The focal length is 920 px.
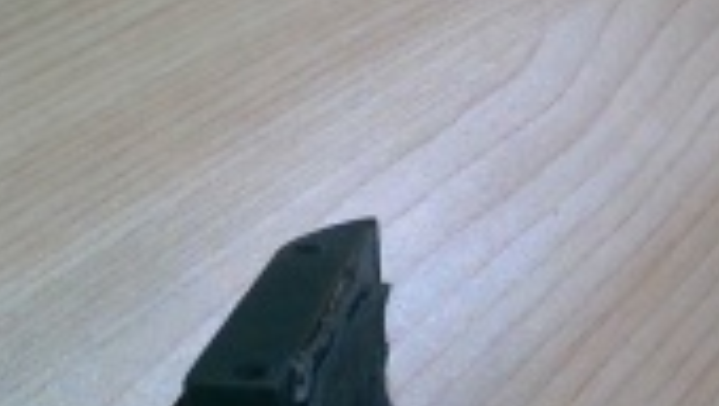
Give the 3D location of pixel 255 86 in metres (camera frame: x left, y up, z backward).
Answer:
(0.018, 0.021, -0.181)

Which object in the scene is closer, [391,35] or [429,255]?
[429,255]

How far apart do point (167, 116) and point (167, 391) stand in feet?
0.170

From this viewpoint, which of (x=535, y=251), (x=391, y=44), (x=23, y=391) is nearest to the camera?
(x=23, y=391)

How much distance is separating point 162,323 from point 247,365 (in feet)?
0.275

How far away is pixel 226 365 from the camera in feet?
0.249

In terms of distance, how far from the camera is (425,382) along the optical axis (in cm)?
15.5

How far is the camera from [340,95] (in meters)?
0.182

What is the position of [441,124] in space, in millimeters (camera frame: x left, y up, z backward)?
(-17, 15, -182)

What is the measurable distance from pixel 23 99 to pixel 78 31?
17 mm

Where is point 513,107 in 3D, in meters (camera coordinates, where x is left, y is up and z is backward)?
(-0.032, 0.019, -0.186)

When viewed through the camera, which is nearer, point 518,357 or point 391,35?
point 518,357

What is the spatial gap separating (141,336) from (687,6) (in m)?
0.139

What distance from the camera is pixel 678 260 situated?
0.566 ft

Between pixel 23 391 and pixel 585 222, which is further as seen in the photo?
pixel 585 222

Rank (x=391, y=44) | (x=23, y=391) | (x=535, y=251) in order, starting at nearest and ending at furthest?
(x=23, y=391) < (x=535, y=251) < (x=391, y=44)

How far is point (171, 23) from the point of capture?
0.186 m

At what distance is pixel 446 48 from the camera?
19.1 cm

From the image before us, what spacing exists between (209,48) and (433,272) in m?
0.061

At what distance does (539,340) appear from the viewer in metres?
0.161

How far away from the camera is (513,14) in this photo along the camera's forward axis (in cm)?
19.8

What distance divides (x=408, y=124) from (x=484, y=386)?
54 millimetres

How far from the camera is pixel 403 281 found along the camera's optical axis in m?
0.164
